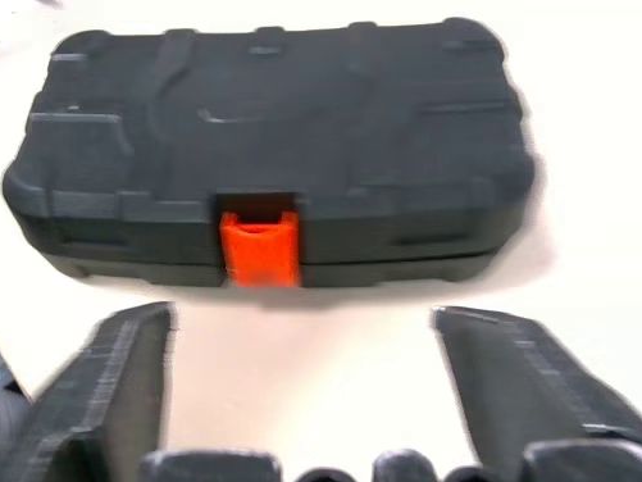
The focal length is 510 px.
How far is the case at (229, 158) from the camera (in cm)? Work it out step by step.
Real size ≈ 22.4 cm
Opposite edges: (8, 166), (527, 148)
Size in the image = sqrt((527 - 8)^2 + (166 - 148)^2) = 519 px
Depth = focal length * real size / size in the image = 510 * 22.4 / 519 = 22.0 cm
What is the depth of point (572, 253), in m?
0.23
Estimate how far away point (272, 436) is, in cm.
21.2
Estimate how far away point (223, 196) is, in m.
0.21
